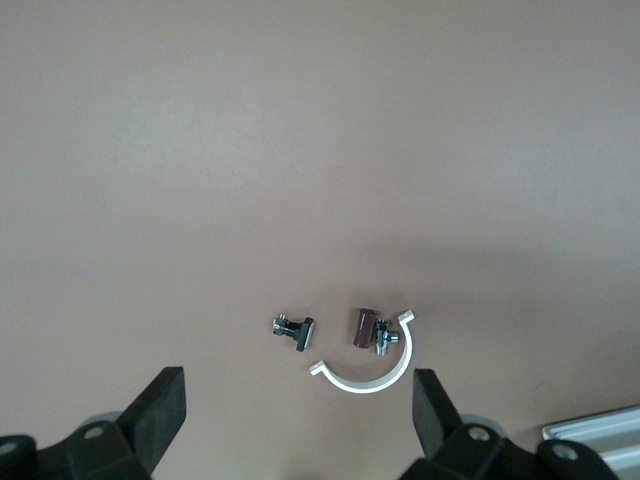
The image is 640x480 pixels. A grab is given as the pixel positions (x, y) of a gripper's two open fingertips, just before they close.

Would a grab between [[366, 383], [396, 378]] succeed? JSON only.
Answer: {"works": false, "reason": "finger_hits_object"}

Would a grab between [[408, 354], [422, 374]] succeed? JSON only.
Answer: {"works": false, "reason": "finger_hits_object"}

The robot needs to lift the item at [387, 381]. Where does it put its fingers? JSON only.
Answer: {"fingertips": [[386, 362], [399, 382]]}

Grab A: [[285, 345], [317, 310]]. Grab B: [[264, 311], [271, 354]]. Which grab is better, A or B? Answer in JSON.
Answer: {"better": "A", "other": "misses"}

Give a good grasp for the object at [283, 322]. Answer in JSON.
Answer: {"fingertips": [[297, 356], [301, 309]]}

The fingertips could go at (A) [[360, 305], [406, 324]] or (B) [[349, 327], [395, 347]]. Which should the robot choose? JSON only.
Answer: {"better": "B", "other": "blocked"}

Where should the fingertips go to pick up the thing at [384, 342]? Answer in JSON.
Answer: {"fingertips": [[363, 351], [385, 313]]}

